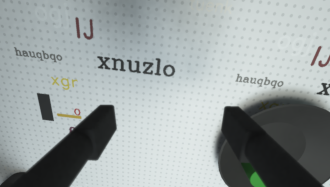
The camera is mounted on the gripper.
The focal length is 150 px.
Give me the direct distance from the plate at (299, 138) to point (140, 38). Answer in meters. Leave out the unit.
0.266

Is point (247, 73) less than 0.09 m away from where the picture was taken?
No

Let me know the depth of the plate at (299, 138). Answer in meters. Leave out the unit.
0.217

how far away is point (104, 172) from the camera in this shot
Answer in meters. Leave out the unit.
0.268

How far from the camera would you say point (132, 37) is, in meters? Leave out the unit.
0.189

